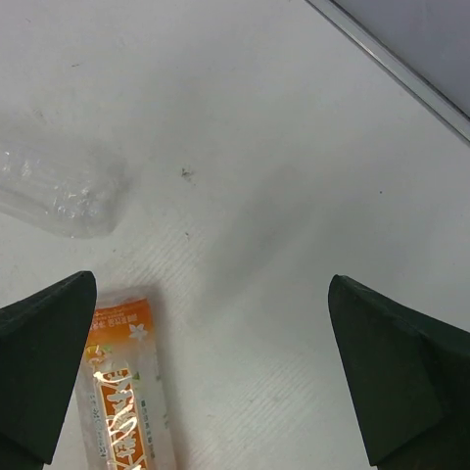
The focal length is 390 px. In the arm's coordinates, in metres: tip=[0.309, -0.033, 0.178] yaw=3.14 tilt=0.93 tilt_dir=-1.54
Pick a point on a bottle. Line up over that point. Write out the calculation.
Bottle: pixel (50, 185)
Where the gripper would land: (225, 268)
Gap right in the picture: about -0.151 m
Gap up in the picture: about 0.072 m
Picture right, in the arm's axes = (cos(yaw), sin(yaw)) = (cos(3.14), sin(3.14)) = (-1.000, 0.002)
Picture up, in the arm's axes = (-sin(yaw), cos(yaw)) = (-0.002, -1.000)
Move = gap right * picture right + gap up * picture up = -0.151 * (-1.000, 0.002) + 0.072 * (-0.002, -1.000) = (0.151, -0.072) m
Goal = tip + move = (0.309, -0.033) + (0.151, -0.072) = (0.460, -0.105) m
Distance to move = sqrt(0.151^2 + (-0.072)^2) = 0.167 m
Already lined up (within 0.02 m)? 0.167 >= 0.02, so no
